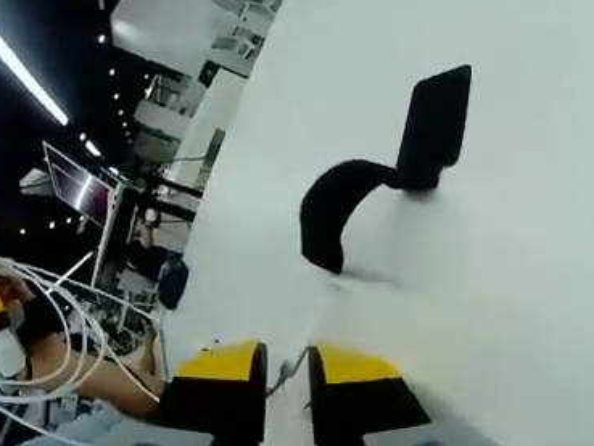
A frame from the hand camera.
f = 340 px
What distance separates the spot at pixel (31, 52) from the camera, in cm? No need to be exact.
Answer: 288 centimetres
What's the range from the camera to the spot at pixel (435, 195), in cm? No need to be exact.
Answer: 17 centimetres
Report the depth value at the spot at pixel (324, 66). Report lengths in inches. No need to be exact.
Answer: 15 inches
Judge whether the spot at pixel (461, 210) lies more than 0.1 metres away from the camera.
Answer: yes
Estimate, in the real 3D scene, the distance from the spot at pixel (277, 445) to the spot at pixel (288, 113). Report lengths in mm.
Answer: 382 millimetres
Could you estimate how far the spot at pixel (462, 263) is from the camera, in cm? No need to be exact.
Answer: 14 centimetres
